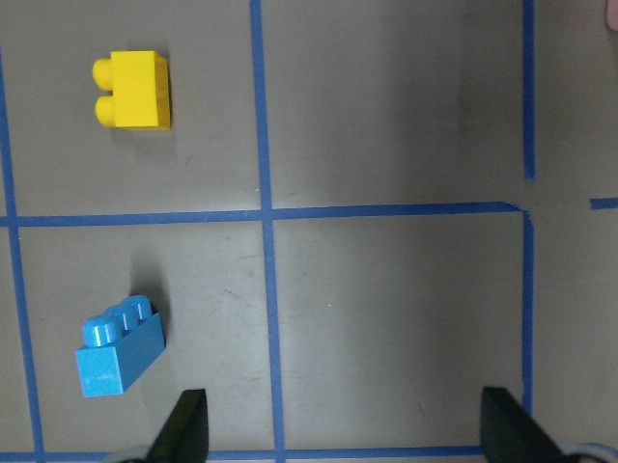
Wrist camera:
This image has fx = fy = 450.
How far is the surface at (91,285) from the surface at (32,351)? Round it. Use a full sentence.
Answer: The distance of the surface at (91,285) from the surface at (32,351) is about 0.09 meters.
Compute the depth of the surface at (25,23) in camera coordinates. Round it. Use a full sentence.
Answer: The surface at (25,23) sits 0.37 meters from the camera.
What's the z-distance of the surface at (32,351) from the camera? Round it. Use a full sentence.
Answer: The surface at (32,351) is at a depth of 0.41 meters.
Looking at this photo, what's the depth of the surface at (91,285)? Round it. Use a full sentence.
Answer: The surface at (91,285) has a depth from the camera of 0.40 meters.
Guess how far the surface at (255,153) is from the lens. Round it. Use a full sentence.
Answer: In camera coordinates, the surface at (255,153) has a depth of 0.39 meters.
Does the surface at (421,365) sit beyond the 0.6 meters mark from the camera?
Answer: no
